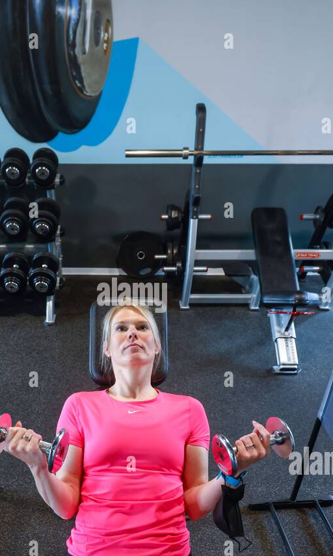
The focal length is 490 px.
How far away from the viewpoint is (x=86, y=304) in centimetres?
345

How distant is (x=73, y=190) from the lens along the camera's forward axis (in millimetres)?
3501

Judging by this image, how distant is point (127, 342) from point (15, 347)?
1682 mm

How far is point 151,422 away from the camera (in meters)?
1.46

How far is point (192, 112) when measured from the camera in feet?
11.1

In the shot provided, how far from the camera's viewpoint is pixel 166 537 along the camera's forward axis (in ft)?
4.29

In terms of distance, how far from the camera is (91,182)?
11.4ft

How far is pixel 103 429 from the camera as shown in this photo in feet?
4.72

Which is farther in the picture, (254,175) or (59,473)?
(254,175)

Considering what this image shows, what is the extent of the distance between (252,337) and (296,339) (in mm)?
291

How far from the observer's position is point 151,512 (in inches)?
52.3

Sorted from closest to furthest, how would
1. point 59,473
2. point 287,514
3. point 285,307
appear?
point 59,473
point 287,514
point 285,307

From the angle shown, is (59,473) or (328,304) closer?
(59,473)

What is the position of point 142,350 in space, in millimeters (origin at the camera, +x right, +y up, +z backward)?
(-78, -228, -1536)

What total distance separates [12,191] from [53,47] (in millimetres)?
906

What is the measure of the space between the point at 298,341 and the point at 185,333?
2.38 ft

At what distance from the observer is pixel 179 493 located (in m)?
1.40

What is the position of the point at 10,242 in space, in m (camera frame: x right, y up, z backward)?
(-1.06, 0.23, -3.30)

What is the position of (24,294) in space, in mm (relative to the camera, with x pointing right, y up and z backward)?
(-1002, -115, -3419)

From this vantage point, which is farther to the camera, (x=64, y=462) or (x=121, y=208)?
(x=121, y=208)

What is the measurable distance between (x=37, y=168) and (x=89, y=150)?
47 cm

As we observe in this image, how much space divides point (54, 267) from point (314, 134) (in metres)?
1.95

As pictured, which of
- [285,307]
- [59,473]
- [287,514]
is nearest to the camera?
[59,473]
